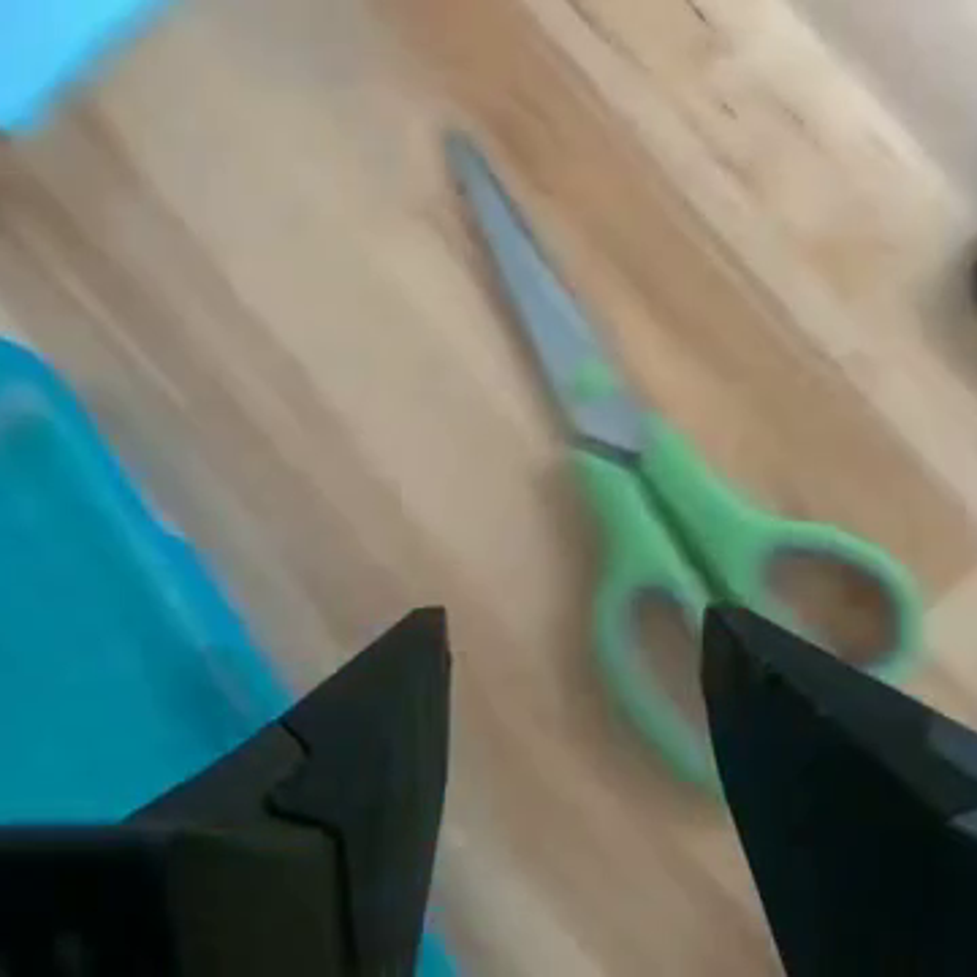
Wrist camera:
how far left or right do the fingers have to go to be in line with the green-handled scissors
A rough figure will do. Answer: Close to 39 millimetres to the right.
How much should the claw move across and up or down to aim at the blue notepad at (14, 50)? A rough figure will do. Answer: Move 147 millimetres to the left and 86 millimetres up to align with the blue notepad at (14, 50).
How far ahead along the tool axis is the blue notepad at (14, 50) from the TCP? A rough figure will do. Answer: Close to 174 millimetres.
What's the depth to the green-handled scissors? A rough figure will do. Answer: About 229 millimetres from the camera.
